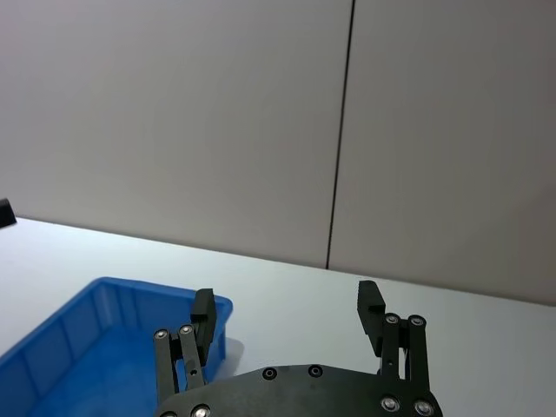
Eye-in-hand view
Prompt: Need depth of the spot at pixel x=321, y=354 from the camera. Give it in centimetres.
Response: 41.7 cm

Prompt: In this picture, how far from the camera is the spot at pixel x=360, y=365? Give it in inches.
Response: 15.8 in

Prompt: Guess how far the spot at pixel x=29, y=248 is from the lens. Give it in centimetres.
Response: 61.5 cm

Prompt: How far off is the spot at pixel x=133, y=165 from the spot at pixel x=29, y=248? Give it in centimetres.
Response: 24.0 cm

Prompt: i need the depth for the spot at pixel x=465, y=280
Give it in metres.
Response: 0.530 m

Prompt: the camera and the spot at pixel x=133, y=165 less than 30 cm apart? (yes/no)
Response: no

